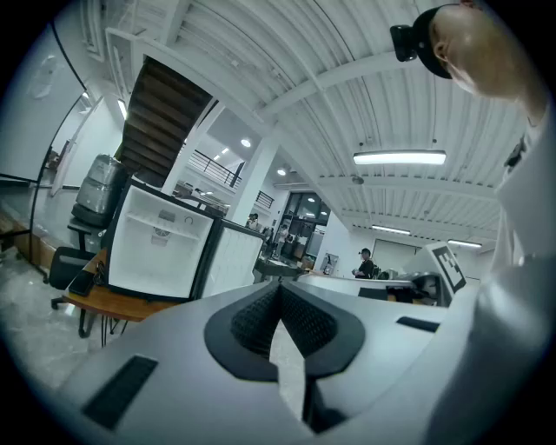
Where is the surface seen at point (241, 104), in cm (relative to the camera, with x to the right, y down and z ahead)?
(-47.8, -147.9, 131.8)

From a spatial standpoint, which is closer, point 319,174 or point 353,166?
point 353,166

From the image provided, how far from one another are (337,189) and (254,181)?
226.8 centimetres

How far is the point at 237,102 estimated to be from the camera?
129.5 cm

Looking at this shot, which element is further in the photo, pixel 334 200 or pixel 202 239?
pixel 334 200

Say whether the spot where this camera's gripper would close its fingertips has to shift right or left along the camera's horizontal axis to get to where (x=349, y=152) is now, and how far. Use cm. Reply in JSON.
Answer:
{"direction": "right", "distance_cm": 112.3}

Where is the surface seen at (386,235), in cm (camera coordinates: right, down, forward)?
(401.4, 58.1, 407.9)

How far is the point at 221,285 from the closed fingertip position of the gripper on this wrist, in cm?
67.1

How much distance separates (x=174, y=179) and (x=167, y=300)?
4.210 feet

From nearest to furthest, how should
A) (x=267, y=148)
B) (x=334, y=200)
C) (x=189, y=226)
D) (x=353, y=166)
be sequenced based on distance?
(x=189, y=226) → (x=267, y=148) → (x=353, y=166) → (x=334, y=200)

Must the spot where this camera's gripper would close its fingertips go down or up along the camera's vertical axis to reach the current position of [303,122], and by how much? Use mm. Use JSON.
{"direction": "up", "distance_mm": 1455}

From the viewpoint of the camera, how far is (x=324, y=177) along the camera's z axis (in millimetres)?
2723

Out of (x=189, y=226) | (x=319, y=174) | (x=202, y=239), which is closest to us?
(x=202, y=239)

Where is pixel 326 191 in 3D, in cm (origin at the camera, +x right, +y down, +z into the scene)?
(117.4, -71.2, 308.7)

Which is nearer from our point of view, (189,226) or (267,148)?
(189,226)

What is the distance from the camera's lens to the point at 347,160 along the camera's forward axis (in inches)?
78.18

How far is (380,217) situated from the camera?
324.1 centimetres

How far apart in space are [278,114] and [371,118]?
1246 mm

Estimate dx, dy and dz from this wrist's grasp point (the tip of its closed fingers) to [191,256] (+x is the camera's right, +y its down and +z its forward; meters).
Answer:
(-0.474, 0.142, 0.506)

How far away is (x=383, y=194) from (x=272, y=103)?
2.718 meters

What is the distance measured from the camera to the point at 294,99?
3.759 feet

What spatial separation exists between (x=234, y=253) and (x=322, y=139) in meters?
2.032

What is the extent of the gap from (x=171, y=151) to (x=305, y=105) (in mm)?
2444

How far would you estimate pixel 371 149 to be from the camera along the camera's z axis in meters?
1.548

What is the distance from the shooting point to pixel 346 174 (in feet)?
7.732

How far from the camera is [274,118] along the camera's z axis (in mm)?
1695

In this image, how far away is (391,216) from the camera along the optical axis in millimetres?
3032
